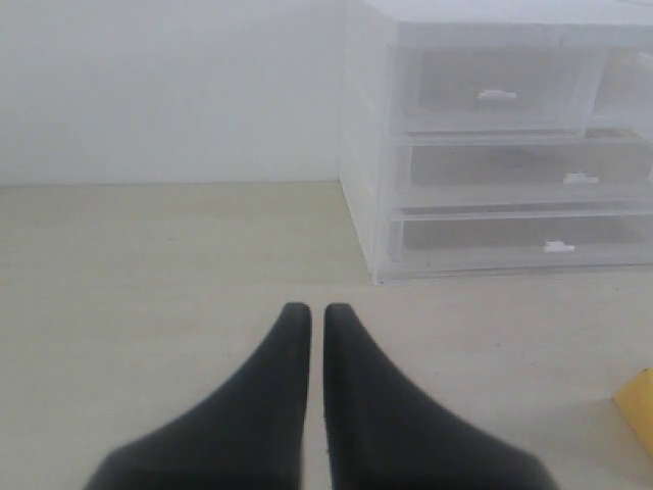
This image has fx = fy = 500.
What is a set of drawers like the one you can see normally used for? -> It is normally used for storing and organizing things.
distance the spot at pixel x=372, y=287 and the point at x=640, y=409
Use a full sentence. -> The actual distance between the spot at pixel x=372, y=287 and the point at x=640, y=409 is close to 8.9 inches.
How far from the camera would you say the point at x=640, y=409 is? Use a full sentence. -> The distance from the camera to the point at x=640, y=409 is 13.1 inches.
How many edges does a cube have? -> A cube has twelve edges.
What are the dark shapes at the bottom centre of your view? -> The gripper's fingers
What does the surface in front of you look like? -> A plain, pale beige surface
